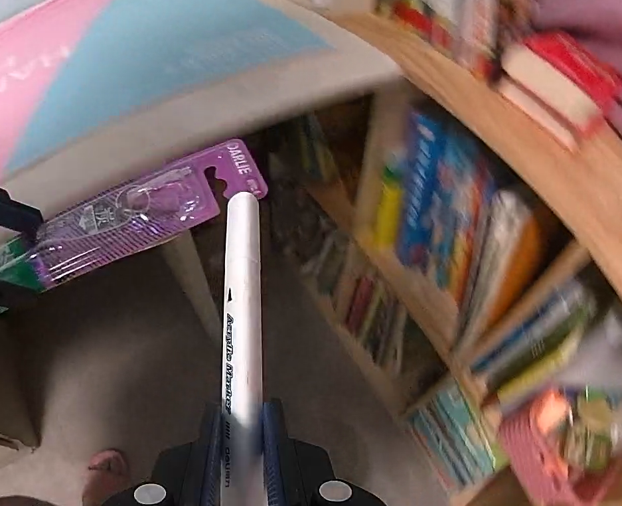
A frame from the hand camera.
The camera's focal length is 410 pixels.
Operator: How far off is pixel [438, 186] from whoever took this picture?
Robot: It's about 56.0 centimetres away.
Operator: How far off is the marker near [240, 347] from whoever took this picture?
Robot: It's about 13.0 centimetres away.
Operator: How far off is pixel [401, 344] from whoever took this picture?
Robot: It's about 87.8 centimetres away.
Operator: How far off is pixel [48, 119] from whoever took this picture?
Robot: It's about 32.0 centimetres away.
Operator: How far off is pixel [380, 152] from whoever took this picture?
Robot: It's about 56.5 centimetres away.
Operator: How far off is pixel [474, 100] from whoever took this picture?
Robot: It's about 38.8 centimetres away.
